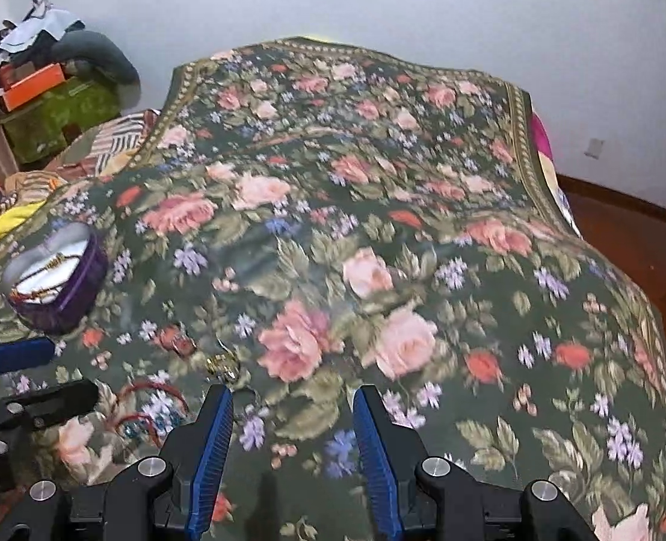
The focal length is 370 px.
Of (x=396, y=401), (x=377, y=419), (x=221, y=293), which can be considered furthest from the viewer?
(x=221, y=293)

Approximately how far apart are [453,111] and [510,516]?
2.299ft

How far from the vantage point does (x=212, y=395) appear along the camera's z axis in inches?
4.07

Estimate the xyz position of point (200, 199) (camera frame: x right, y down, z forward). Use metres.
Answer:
(-0.114, -0.063, 0.305)

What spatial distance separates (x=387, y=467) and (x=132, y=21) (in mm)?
1865

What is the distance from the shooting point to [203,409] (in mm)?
96

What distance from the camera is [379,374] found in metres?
0.184

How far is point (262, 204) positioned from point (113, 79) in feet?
5.434

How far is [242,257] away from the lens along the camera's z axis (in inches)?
10.13

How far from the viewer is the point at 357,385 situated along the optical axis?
7.22 inches

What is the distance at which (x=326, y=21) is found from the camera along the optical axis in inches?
47.76

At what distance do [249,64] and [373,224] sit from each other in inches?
22.91

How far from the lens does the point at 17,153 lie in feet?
4.063

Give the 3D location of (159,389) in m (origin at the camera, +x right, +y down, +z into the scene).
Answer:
(-0.106, 0.072, 0.202)

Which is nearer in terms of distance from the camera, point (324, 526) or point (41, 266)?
point (324, 526)

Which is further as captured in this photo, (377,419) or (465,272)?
(465,272)

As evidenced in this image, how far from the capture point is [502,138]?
62.8 cm

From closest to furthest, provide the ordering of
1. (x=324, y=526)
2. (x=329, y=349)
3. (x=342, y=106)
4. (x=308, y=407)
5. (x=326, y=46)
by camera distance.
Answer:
1. (x=324, y=526)
2. (x=308, y=407)
3. (x=329, y=349)
4. (x=342, y=106)
5. (x=326, y=46)

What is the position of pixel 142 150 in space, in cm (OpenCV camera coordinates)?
(-31.8, -21.3, 55.5)

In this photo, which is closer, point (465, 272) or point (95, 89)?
point (465, 272)

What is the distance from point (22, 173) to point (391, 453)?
3.979 feet

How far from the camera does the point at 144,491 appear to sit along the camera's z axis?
0.194 ft

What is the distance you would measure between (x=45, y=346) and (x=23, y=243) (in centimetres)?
21.2
